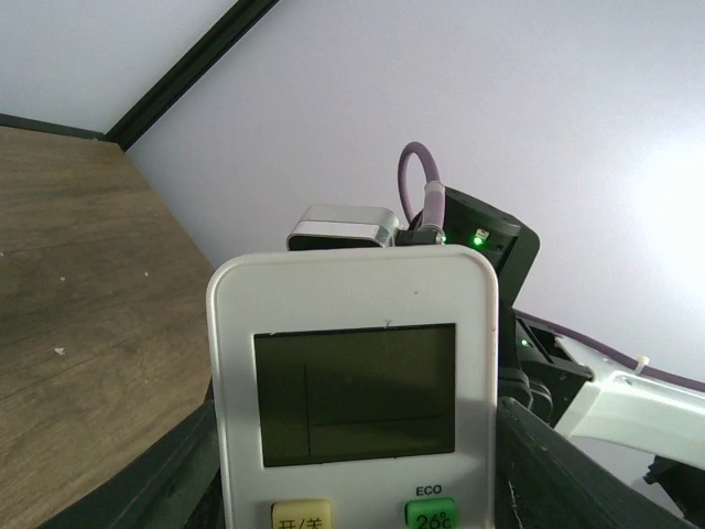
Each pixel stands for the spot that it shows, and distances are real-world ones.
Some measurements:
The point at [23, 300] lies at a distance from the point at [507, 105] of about 0.639 metres.
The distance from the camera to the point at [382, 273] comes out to 0.082 metres.
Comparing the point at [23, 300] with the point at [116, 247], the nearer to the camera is the point at [23, 300].
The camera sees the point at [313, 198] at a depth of 0.704 metres.
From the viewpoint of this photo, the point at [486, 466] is 0.086 metres away.
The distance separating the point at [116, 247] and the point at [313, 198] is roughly 0.300 metres.
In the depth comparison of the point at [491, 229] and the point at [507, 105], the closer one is the point at [491, 229].
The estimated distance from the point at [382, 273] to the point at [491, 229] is 0.180 metres.
